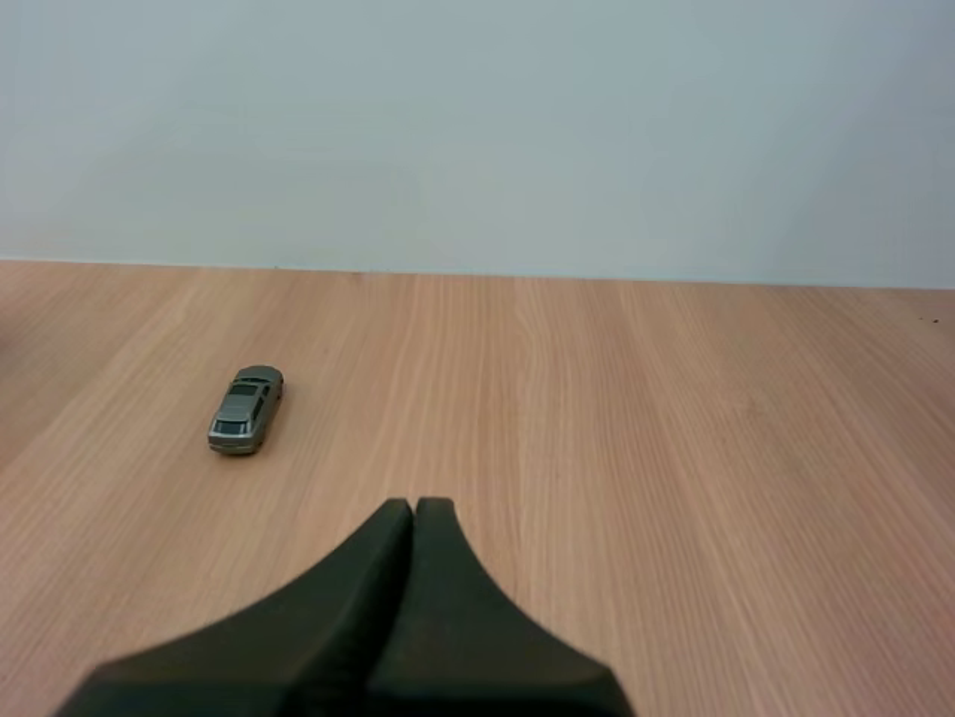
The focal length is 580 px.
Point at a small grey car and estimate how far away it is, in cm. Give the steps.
Position in the image: (243, 417)
Edge pixels: (223, 400), (270, 419)
Size in pixels = √((270 - 223)² + (419 - 400)²) = 51 px
Actual size ≈ 2.6 cm
Distance from the camera = focal length × actual size / size in pixels = 580 × 2.6 / 51 = 29.6 cm
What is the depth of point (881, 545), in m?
0.269
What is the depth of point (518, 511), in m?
0.282
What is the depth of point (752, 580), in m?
0.253
